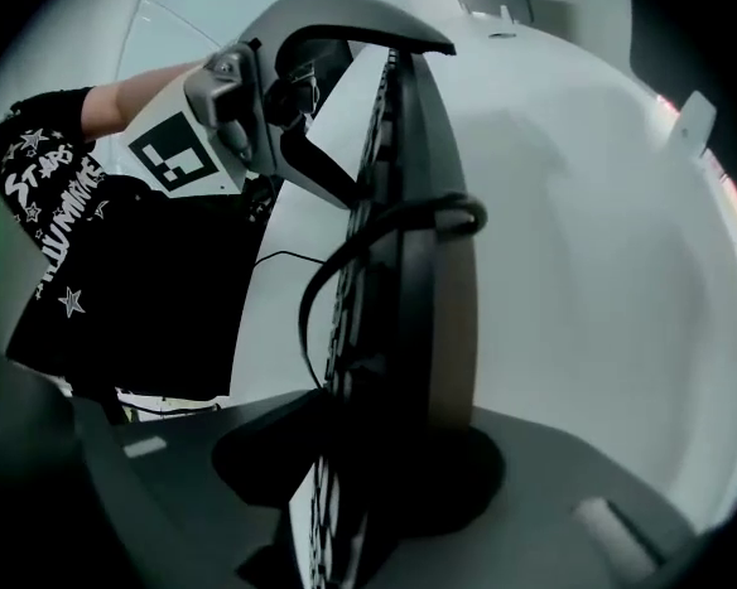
point [520, 396] distance to camera (m):
0.12
lens-to-point [526, 294] distance (m):
0.13
closer to camera (point [294, 370] vs point [534, 332]):
point [534, 332]
measured depth of point [506, 281] (m):
0.14
Euclidean distance point [526, 294] to point [294, 370] (m):
0.21
